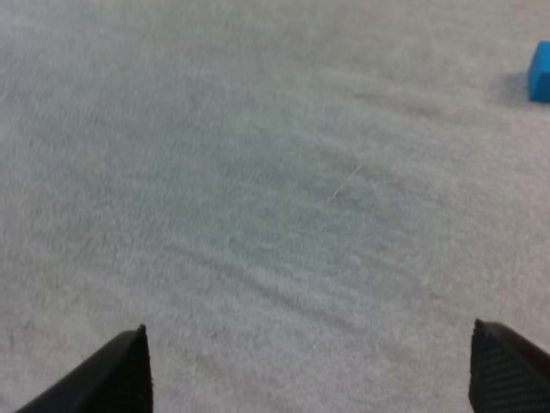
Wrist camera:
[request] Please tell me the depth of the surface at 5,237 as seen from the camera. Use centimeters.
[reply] 48.7
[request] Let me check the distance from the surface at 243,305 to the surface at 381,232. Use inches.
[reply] 5.2
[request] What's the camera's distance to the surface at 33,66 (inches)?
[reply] 23.5
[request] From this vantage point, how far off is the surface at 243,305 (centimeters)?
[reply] 43.0
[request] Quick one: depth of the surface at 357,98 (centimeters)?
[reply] 52.6
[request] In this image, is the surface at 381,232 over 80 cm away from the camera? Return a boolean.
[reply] false
